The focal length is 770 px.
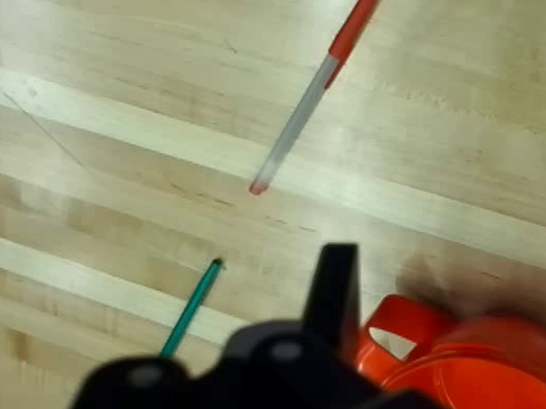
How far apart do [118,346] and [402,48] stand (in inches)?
12.68

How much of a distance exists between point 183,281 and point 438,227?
19.2cm

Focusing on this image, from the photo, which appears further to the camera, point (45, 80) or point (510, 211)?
point (45, 80)

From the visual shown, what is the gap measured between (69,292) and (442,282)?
0.285 m

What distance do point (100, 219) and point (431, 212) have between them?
0.239 metres

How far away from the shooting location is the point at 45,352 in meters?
0.646

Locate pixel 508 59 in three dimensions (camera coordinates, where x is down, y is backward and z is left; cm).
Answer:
(-7.9, -40.0, -12.6)

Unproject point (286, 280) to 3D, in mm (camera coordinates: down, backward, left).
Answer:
(50, -520, -10)

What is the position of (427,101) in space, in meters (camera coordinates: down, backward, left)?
(-0.059, -0.430, -0.087)

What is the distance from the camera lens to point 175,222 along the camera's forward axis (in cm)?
54.2

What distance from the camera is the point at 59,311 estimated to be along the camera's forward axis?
62.2 cm

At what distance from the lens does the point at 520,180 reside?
422mm

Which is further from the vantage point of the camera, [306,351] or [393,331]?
[393,331]

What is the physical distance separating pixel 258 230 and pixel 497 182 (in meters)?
0.164

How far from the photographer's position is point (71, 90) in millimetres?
538

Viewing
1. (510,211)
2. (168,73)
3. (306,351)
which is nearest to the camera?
(306,351)

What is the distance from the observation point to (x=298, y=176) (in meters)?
0.487

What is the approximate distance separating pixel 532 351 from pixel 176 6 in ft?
0.949

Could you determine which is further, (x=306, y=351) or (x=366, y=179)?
(x=366, y=179)

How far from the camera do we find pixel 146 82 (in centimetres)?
51.0

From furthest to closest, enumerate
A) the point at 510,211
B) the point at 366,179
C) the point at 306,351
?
the point at 366,179
the point at 510,211
the point at 306,351

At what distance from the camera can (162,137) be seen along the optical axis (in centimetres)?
52.1

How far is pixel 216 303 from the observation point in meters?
0.553
